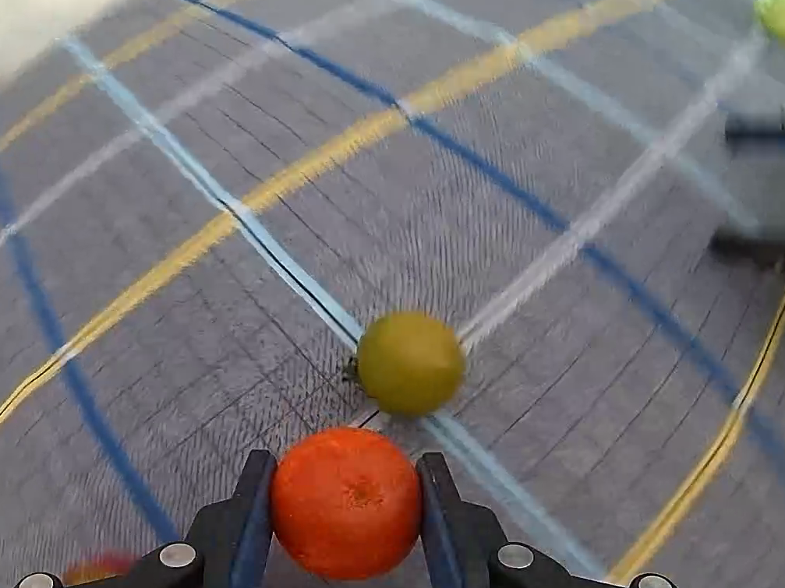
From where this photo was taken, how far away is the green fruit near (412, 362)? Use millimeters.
around 148 mm
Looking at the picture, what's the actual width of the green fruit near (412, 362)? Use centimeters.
around 3.5 cm
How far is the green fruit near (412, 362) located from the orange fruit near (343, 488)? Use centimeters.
around 5.7 cm
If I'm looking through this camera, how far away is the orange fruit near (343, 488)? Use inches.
around 4.0 in
